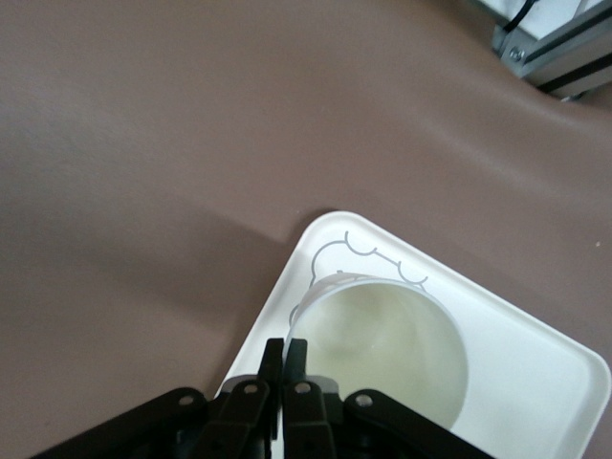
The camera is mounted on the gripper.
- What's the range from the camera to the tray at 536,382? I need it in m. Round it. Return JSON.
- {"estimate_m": 0.31}
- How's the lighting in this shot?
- It's fairly dim and soft, with a shadow on the brown surface left of the tray.
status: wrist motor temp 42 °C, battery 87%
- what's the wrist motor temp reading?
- 42 °C
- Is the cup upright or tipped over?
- Upright
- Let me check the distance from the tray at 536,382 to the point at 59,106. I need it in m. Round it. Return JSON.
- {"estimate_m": 0.43}
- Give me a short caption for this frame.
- Black gripper at a white cup on a tray
